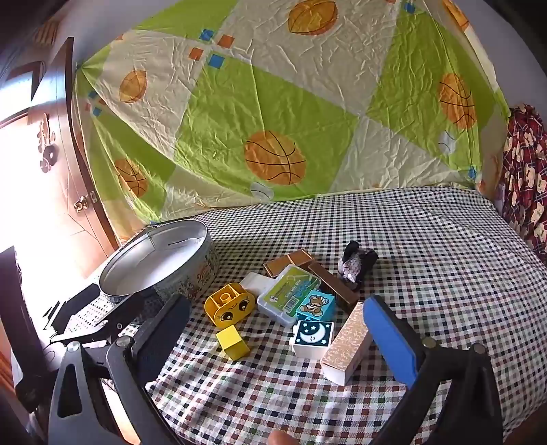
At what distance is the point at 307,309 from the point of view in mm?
222

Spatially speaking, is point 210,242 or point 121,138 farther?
point 121,138

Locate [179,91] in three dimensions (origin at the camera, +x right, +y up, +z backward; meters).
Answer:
(-0.269, 0.400, -0.438)

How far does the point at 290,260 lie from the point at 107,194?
80.2 centimetres

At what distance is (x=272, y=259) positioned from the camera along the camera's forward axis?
374mm

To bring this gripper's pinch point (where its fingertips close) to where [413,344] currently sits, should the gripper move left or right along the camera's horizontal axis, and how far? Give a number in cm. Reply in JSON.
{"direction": "right", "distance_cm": 5.4}

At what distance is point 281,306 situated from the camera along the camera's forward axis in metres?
0.236

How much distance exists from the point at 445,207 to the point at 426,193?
0.071 meters

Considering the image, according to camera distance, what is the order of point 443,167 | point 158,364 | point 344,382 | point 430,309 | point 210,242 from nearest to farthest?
point 158,364, point 344,382, point 430,309, point 210,242, point 443,167

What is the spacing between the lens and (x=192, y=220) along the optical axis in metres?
0.449

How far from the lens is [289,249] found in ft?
1.281

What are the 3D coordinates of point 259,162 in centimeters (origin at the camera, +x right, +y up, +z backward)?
(-4.4, 19.5, -53.1)

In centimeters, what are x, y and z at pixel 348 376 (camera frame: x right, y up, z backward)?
(6.9, -13.2, -15.7)

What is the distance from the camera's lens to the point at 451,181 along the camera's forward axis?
42.2 cm

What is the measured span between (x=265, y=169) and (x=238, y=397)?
0.508 m

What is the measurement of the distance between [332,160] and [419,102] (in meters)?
0.299

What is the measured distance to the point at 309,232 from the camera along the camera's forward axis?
0.427m

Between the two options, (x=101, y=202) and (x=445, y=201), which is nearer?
(x=445, y=201)

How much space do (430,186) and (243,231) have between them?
52.6 centimetres

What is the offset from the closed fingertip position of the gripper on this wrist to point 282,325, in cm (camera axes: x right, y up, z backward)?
(0.7, -7.1, -10.8)

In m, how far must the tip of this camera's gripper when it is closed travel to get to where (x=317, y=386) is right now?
0.124

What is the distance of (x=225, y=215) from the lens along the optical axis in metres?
0.609

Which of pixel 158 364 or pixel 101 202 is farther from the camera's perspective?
pixel 101 202

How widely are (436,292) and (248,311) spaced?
0.853ft

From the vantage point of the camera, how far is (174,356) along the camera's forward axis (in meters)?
0.222

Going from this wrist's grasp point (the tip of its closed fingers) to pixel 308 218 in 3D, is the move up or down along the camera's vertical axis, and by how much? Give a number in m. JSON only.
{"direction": "up", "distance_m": 0.077}

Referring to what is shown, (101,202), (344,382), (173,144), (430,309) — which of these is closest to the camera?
(344,382)
